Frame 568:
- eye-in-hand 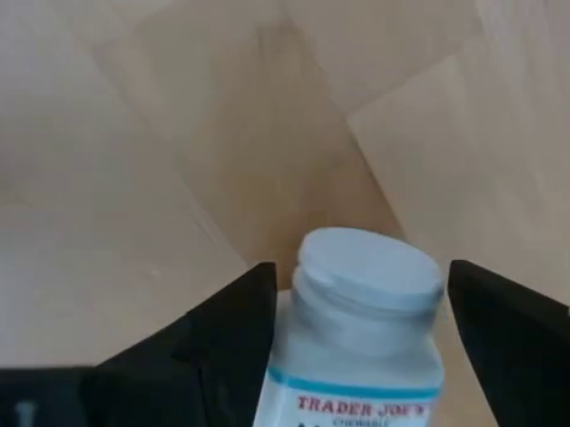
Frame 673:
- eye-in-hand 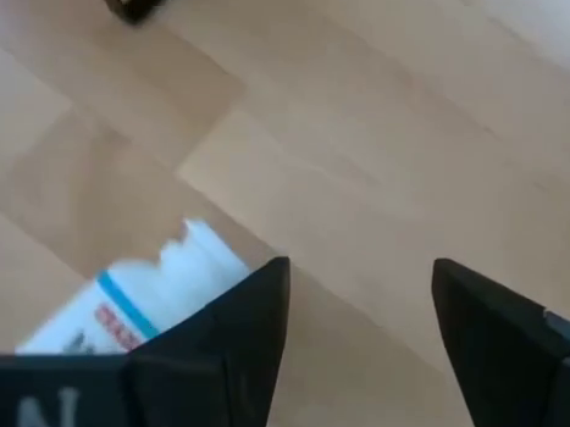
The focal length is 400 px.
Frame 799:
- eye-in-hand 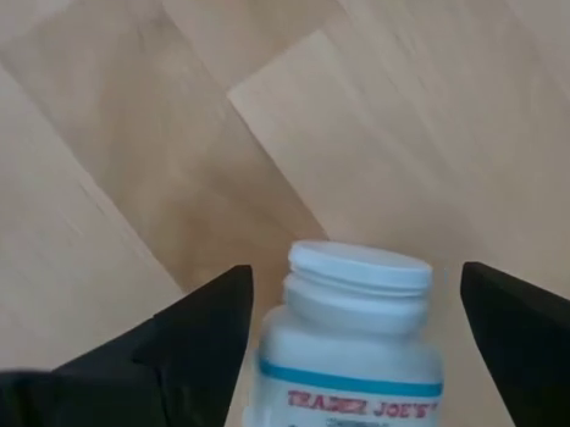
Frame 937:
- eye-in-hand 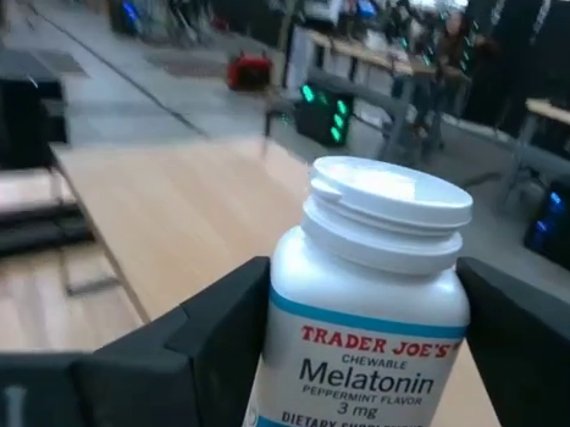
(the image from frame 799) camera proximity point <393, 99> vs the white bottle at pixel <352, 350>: white bottle at pixel <352, 350>
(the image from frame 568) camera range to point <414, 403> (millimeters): 94
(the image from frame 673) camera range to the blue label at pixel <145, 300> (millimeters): 143
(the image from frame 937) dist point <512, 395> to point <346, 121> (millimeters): 2983
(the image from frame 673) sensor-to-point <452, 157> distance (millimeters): 156
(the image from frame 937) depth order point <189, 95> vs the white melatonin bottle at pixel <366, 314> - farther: point <189, 95>
